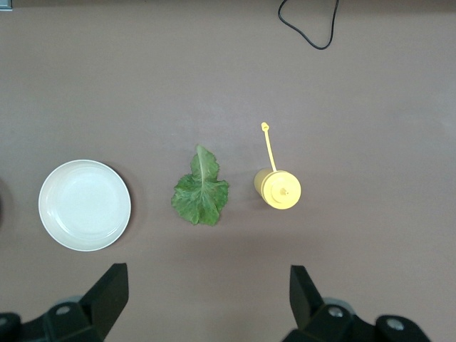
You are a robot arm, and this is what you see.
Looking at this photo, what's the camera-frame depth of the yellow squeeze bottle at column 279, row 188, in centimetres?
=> approximately 43.8 centimetres
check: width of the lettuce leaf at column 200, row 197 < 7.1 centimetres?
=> nope
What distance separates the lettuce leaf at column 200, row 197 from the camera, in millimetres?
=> approximately 594 millimetres
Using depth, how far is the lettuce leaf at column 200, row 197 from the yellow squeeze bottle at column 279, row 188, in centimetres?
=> approximately 21.3 centimetres
